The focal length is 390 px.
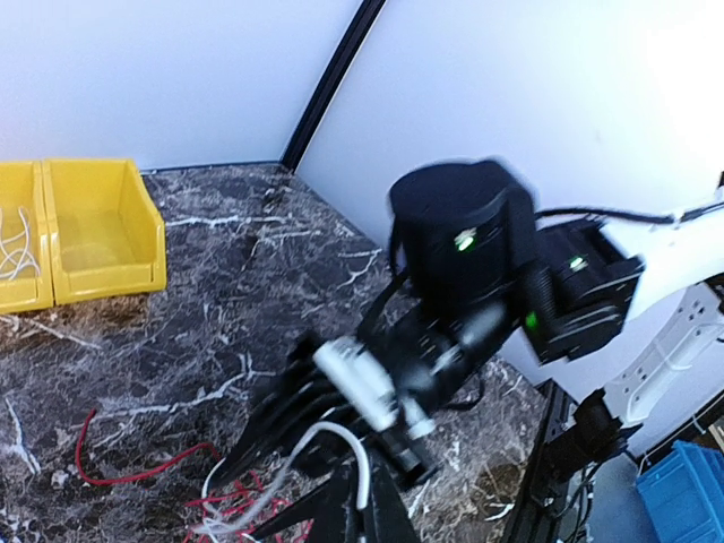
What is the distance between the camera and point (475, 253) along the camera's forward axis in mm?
177

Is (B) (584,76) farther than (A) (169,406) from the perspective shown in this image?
Yes

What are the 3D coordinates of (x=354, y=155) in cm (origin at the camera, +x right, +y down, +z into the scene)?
(0.5, -24.5, 78.7)

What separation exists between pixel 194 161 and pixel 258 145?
0.157m

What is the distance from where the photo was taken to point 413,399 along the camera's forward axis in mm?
196

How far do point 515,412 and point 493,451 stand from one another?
0.109 metres

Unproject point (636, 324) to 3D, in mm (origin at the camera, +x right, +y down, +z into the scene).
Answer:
(505, 90, 559)

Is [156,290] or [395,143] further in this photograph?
[395,143]

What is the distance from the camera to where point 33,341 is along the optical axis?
0.269 m

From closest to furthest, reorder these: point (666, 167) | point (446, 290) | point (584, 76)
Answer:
1. point (446, 290)
2. point (666, 167)
3. point (584, 76)

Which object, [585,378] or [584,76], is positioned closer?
[584,76]

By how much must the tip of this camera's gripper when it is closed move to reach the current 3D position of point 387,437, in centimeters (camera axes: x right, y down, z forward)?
(1.5, 2.8, 8.9)

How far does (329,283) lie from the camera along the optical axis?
0.560 meters

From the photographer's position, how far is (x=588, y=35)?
18.88 inches

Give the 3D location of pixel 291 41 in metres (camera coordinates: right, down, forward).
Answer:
(-0.111, -0.422, 0.615)

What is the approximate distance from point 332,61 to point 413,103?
0.202 m

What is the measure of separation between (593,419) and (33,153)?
82.0 centimetres

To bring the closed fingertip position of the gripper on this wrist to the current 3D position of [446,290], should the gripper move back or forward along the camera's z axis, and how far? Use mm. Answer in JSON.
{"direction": "forward", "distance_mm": 94}

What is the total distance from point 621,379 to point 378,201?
561 mm

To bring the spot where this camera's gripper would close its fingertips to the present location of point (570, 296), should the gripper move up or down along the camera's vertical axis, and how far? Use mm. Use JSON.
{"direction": "up", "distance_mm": 41}

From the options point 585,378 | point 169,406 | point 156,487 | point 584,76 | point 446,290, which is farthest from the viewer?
point 585,378

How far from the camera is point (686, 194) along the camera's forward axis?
0.459m

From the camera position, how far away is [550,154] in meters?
0.578

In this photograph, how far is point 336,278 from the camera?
1.893ft

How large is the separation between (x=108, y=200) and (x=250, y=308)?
23.4 centimetres

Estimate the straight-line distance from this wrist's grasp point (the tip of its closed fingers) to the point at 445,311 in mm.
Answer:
122

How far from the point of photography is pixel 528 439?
1.640ft
